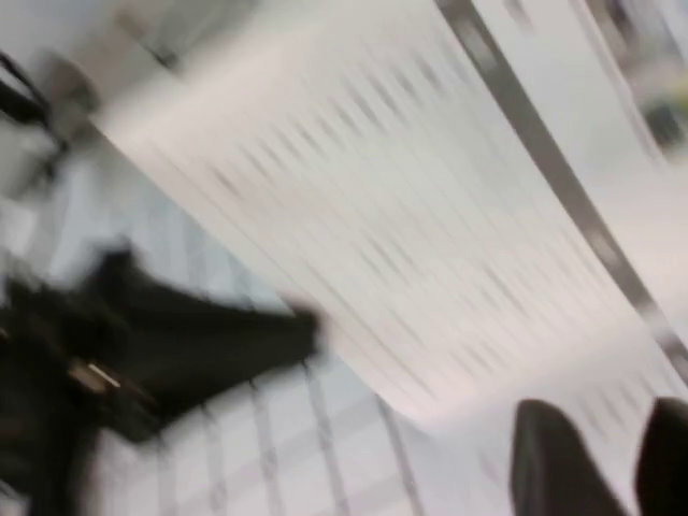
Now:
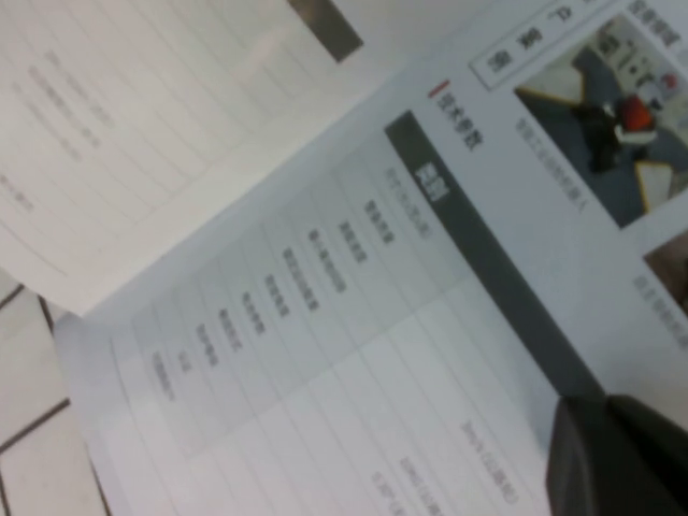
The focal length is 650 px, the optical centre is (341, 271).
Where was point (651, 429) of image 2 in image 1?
on the gripper
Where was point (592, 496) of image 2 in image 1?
on the gripper
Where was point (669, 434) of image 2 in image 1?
on the gripper
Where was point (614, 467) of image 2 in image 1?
on the gripper
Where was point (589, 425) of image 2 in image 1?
on the gripper
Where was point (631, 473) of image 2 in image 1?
on the gripper
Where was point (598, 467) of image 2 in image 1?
on the gripper
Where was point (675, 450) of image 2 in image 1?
on the gripper
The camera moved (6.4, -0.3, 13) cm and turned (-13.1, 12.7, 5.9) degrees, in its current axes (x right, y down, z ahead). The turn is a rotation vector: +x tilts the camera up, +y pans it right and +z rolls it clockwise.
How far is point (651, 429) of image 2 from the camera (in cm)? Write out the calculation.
In image 1: it moves with the camera, so can't triangulate
Depth by eye ~ 10.1 cm
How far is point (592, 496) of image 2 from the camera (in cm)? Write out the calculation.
In image 1: it moves with the camera, so can't triangulate
Depth by eye ~ 8.7 cm
